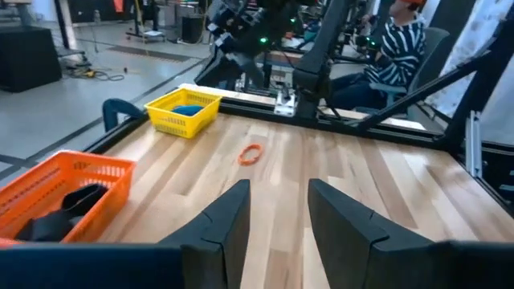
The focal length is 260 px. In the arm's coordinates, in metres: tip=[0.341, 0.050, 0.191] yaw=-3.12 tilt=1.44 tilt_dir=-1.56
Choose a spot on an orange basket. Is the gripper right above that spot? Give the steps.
Orange basket: at (72, 169)
Where the gripper would land: below the image
Offset right in the image ≈ -0.262 m
Offset up in the image ≈ 0.222 m
Image right, in the arm's axes = (cos(yaw), sin(yaw)) = (cos(-3.12), sin(-3.12)) = (-1.000, -0.022)
Image up, in the arm's axes = (-sin(yaw), cos(yaw)) = (0.022, -1.000)
Move = offset right × image right + offset up × image up = -0.262 × (-1.000, -0.022) + 0.222 × (0.022, -1.000) = (0.267, -0.216) m
Target = tip + move = (0.341, 0.050) + (0.267, -0.216) = (0.608, -0.166) m
Length of the move = √(0.267² + (-0.216)²) = 0.343 m
Lined up (within 0.02 m)? 0.343 ≥ 0.02, so no
